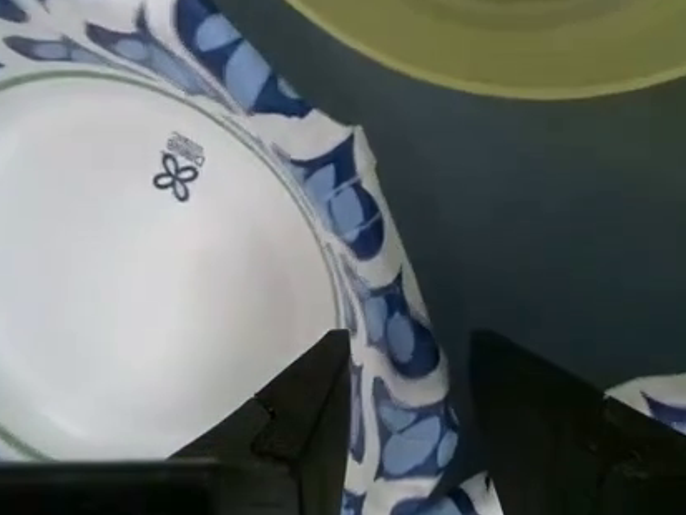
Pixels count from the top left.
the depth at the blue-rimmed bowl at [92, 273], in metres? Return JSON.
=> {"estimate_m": 0.142}
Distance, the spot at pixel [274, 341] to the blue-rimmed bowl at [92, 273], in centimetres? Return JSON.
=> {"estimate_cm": 5.2}
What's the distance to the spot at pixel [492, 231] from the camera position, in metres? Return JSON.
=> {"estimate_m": 0.132}
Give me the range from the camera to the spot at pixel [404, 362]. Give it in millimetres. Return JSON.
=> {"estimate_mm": 114}
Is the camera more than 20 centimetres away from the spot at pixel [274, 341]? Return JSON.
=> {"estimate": false}
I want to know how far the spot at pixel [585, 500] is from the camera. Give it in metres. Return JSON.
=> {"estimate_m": 0.061}
